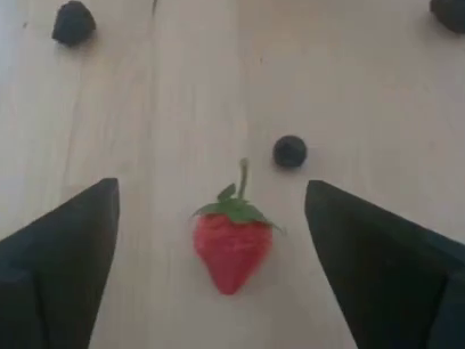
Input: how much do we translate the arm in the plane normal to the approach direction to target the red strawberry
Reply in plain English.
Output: In its own frame, the gripper should go toward the red strawberry by 0.7 centimeters to the right and 2.6 centimeters down.
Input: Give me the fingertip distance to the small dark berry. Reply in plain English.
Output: The small dark berry lies roughly 6.9 centimeters from the fingertips.
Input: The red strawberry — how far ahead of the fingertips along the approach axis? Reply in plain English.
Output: Looking down the gripper's axis, the fingertips are behind the red strawberry by 1.6 centimeters.
